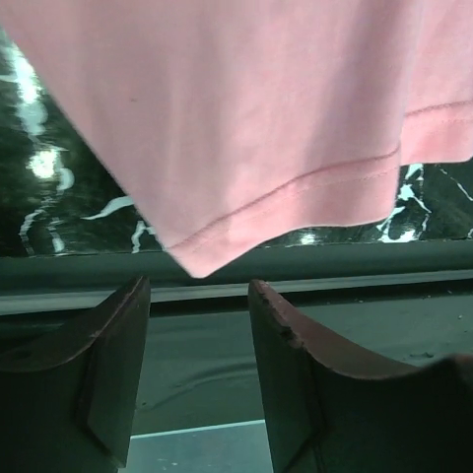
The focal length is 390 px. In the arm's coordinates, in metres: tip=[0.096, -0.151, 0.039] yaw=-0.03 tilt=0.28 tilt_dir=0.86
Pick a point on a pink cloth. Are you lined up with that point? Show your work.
Pink cloth: pixel (251, 120)
Where the gripper would land: (187, 243)
Error right in the picture ≈ 0.025 m
Error up in the picture ≈ 0.054 m
Picture right, in the arm's axes = (cos(yaw), sin(yaw)) = (cos(-0.03), sin(-0.03)) = (1.000, -0.030)
Picture up, in the arm's axes = (-sin(yaw), cos(yaw)) = (0.030, 1.000)
Move = error right × picture right + error up × picture up = 0.025 × (1.000, -0.030) + 0.054 × (0.030, 1.000) = (0.027, 0.053) m
Goal = tip + move = (0.096, -0.151) + (0.027, 0.053) = (0.123, -0.098) m
Distance to move = √(0.027² + 0.053²) = 0.059 m
Lined up (within 0.02 m)? 0.059 ≥ 0.02, so no
